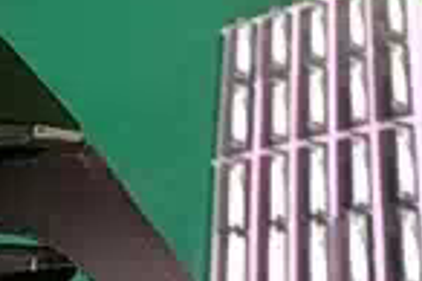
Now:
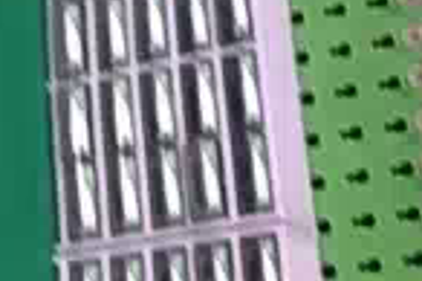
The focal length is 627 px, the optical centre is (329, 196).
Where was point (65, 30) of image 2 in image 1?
[233, 111]
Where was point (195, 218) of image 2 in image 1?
out of view
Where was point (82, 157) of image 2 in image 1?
[236, 230]
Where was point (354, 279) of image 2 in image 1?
out of view
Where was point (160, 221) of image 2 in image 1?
out of view
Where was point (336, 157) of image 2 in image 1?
out of view
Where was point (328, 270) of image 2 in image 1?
out of view
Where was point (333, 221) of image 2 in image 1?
out of view
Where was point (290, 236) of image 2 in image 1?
out of view
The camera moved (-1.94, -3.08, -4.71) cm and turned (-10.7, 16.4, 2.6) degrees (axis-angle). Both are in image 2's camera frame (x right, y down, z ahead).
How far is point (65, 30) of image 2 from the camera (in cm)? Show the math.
Same point in image 1: (233, 111)
Lens distortion: small
Corrected for the turn = (233, 111) rotated by (10.7, -16.4, -2.6) degrees = (18, -18)
Disparity in y = -18 - 30 = -48 px
Pixels from centre = -18 - 196 = -214 px
Depth = (focal length × move down - pixels from centre × move ahead) / disparity = (627 × (-3.08) - (-214) × (-4.71)) / (-48) = (-1931.16 - 1007.94) / (-48) = -2939.1 / (-48) = 61.2 cm
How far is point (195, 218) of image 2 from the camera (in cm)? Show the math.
Same point in image 1: out of view, so can't triangulate
Estimated depth ≈ 56.5 cm
